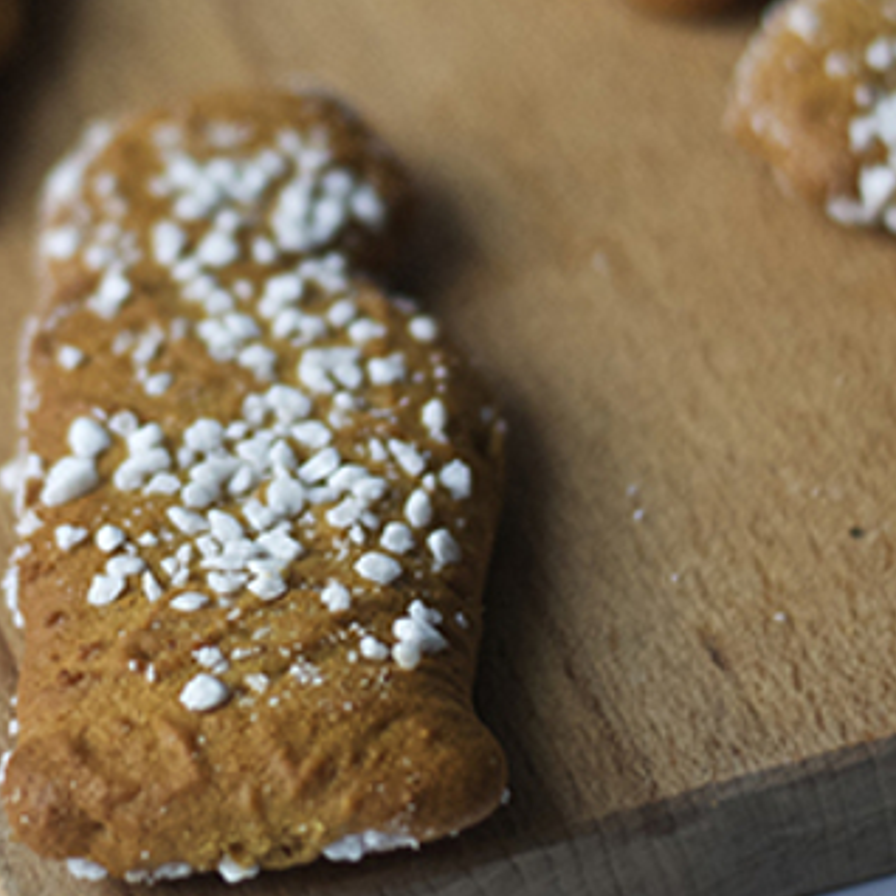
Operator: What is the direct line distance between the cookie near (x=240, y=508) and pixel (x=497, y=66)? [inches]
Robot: That's roughly 3 in.
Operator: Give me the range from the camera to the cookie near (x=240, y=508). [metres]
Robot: 0.29 m.
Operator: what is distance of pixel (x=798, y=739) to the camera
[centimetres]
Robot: 28 cm or so.
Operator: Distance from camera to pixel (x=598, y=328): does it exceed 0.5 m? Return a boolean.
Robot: false
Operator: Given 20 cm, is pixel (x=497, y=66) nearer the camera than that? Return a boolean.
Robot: false
